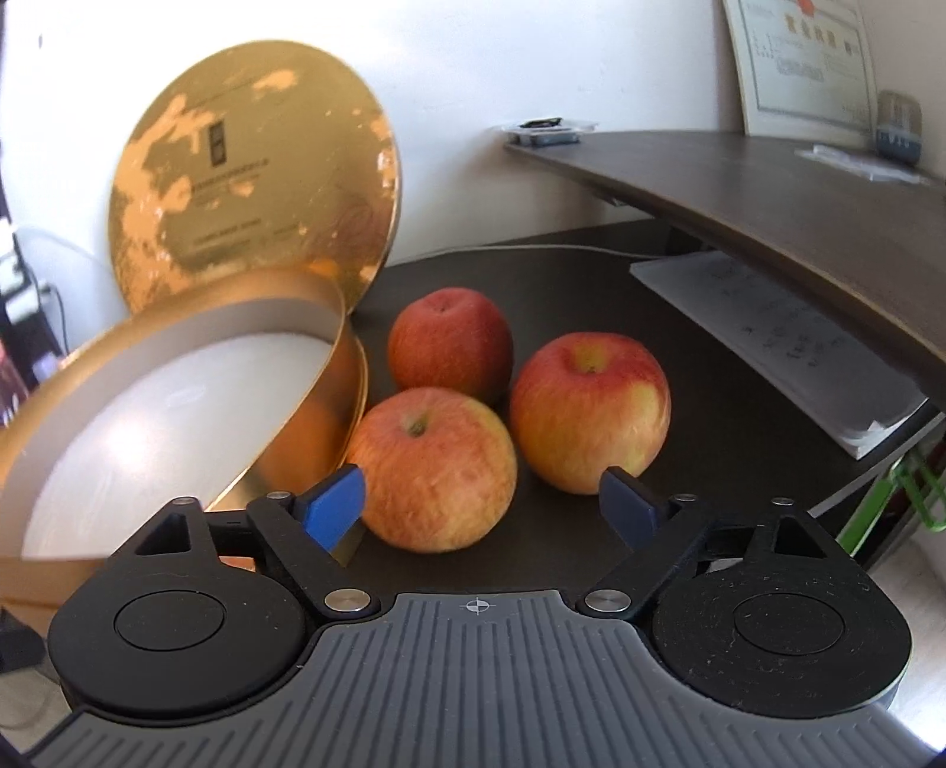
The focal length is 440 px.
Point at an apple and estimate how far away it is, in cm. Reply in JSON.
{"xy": [435, 457], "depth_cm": 17.6}
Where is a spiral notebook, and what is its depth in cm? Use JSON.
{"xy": [819, 366], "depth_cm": 25.9}
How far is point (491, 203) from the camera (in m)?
0.52
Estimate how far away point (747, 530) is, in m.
0.07
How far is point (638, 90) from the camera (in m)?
0.46
